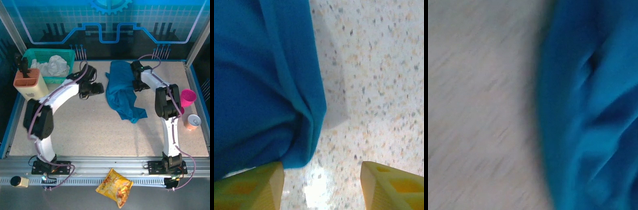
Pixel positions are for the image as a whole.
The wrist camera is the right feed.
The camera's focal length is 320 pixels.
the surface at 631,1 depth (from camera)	187 mm.
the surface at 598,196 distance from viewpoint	230 mm.
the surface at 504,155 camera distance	209 mm.
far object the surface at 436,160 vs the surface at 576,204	The surface at 576,204.
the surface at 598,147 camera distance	209 mm.
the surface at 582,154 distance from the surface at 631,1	93 mm.
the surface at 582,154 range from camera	207 mm.
